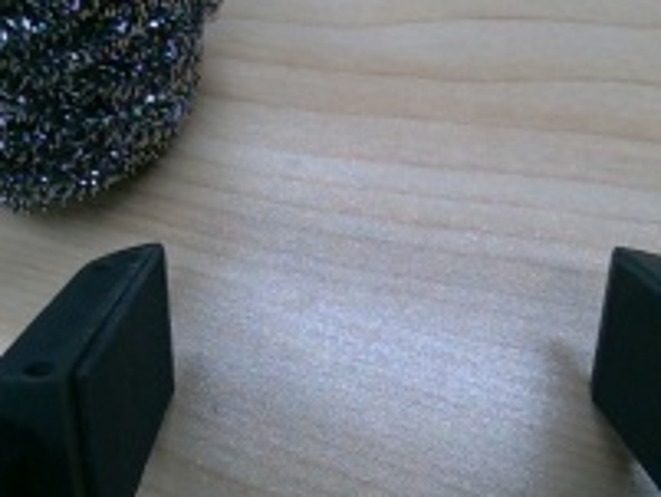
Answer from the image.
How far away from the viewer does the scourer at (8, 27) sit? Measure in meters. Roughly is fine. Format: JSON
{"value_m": 0.09}
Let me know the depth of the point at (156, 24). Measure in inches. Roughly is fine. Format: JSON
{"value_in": 4}
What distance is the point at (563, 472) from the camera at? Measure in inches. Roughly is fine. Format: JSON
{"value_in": 4}
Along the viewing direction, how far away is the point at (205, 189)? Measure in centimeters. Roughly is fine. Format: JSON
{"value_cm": 13}
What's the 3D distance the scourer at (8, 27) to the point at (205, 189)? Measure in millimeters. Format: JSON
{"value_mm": 43}
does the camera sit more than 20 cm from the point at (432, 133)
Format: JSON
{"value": false}
